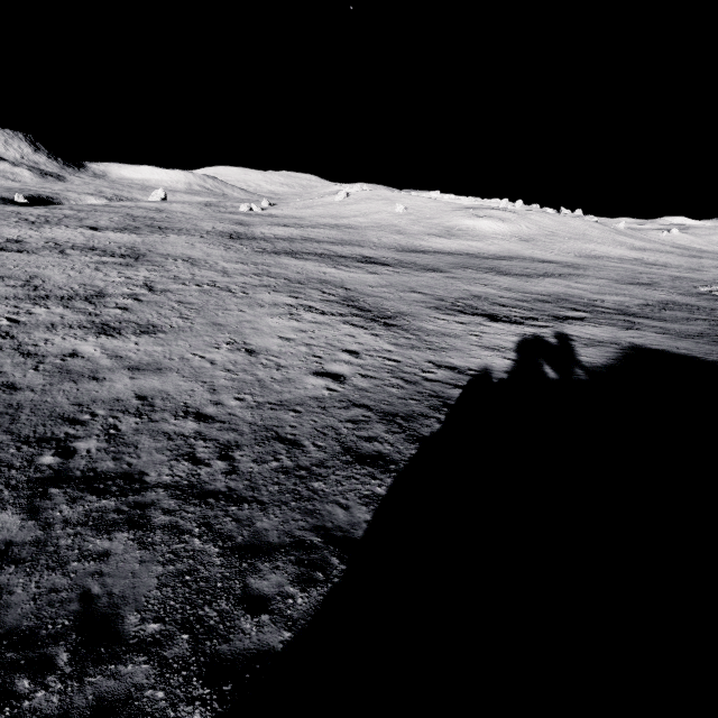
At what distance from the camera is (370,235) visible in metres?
73.8

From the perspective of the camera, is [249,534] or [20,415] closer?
[249,534]

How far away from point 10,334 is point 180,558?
1734 cm

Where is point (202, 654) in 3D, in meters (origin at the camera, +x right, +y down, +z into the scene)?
(-2.24, 4.23, 5.13)

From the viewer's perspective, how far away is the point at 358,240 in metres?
66.5

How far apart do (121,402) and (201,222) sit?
233 feet

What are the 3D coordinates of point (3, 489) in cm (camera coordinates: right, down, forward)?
(-838, 309, 848)

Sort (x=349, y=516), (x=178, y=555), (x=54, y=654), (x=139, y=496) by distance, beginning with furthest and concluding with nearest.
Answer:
(x=139, y=496)
(x=349, y=516)
(x=178, y=555)
(x=54, y=654)

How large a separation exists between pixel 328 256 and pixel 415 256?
14688 millimetres

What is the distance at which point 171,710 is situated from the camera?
4508 mm

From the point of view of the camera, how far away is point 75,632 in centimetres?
545

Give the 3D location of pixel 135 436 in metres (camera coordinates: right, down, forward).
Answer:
(-6.71, 2.34, 10.76)

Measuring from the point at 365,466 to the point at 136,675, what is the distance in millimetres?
6014

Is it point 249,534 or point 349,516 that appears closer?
point 249,534

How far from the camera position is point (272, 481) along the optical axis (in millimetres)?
9078

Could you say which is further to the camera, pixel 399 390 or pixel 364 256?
pixel 364 256

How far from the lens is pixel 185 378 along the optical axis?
14461 mm

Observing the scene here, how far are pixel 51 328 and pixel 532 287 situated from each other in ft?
134

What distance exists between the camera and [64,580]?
249 inches

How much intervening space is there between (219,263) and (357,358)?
26.0m

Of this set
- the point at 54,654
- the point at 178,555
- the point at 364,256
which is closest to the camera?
the point at 54,654

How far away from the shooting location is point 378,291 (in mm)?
31547

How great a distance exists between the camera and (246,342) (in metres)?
18.5
